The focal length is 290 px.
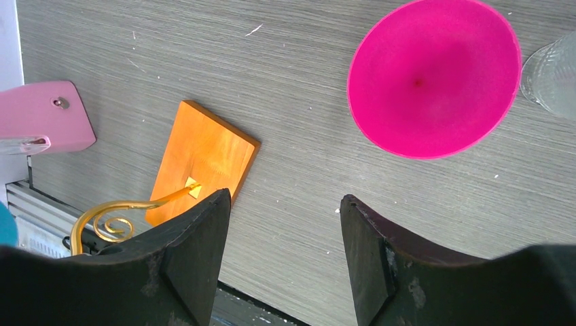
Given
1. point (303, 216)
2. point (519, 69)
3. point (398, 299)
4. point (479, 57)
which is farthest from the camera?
point (303, 216)

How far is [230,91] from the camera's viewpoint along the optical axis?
37.8cm

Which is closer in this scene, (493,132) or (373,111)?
(373,111)

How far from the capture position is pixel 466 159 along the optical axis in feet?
0.997

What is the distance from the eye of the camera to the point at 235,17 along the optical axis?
351 millimetres

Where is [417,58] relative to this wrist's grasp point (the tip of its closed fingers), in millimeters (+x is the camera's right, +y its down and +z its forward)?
(100, -97, 72)

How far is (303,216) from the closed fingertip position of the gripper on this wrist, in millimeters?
245

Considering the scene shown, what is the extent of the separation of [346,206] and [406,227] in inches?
9.66

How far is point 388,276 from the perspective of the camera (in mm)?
76

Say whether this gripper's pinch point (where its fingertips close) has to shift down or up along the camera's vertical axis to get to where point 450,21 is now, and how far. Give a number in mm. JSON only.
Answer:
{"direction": "up", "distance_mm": 96}

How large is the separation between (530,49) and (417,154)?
0.203m

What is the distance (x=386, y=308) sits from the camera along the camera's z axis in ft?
0.254

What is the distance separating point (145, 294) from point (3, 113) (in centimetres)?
49.2

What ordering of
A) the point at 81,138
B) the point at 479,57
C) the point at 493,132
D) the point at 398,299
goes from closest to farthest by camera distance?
the point at 398,299 → the point at 479,57 → the point at 493,132 → the point at 81,138

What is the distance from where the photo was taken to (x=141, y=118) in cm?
44.1

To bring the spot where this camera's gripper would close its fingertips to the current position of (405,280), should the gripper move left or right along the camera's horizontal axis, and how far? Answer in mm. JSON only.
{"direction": "right", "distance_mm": 29}

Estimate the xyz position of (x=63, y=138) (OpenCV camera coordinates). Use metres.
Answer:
(-0.346, -0.039, 0.444)

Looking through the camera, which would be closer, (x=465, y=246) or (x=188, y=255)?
(x=188, y=255)

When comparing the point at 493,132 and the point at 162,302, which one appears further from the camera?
the point at 493,132

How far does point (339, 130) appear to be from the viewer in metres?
0.342

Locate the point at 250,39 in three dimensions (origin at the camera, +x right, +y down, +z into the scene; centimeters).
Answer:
(-4.7, -15.0, 35.1)

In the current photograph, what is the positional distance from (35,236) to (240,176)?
55.4cm

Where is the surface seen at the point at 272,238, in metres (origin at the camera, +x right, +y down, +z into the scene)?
(-0.024, 0.105, 0.413)

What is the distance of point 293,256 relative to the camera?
40.9 centimetres

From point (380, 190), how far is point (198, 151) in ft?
0.787

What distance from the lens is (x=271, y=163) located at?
1.260 feet

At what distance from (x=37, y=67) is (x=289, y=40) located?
0.454 m
